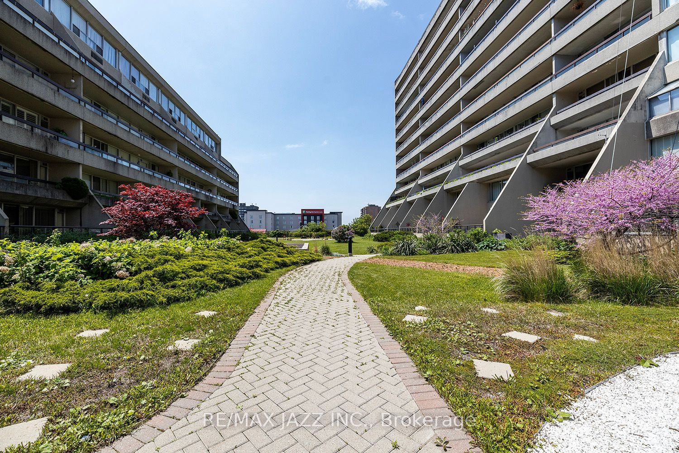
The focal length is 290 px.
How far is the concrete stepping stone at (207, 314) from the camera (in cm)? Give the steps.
Endpoints: (196, 313), (215, 314)
Actual span: about 34.3 cm
Span in the image = sqrt((215 - 196)^2 + (314 - 313)^2) = 19 px
Depth = focal length * actual span / span in the image = 290 * 34.3 / 19 = 523.5 cm
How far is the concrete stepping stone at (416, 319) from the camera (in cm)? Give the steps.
Endpoints: (403, 317), (426, 320)
Actual span: about 37.4 cm
Span in the image = sqrt((426 - 403)^2 + (320 - 317)^2) = 23 px
Depth = focal length * actual span / span in the image = 290 * 37.4 / 23 = 471.6 cm
